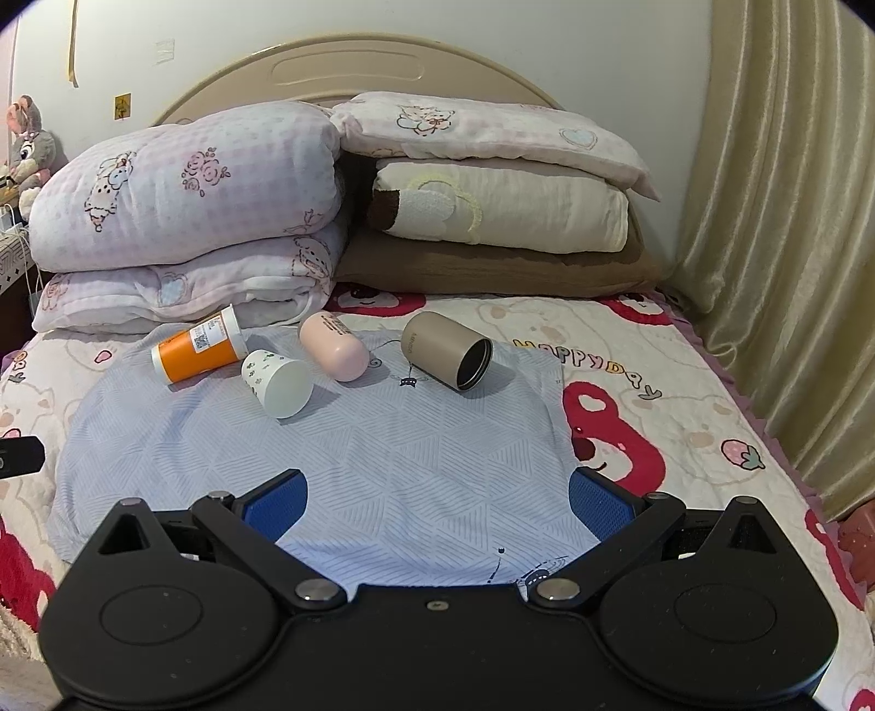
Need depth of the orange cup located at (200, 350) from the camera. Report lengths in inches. 19 inches
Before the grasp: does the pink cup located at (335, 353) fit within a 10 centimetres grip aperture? yes
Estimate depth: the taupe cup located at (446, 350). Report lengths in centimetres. 49 centimetres
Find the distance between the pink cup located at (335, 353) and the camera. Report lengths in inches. 19 inches
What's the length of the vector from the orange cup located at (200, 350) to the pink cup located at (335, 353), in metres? 0.19 metres
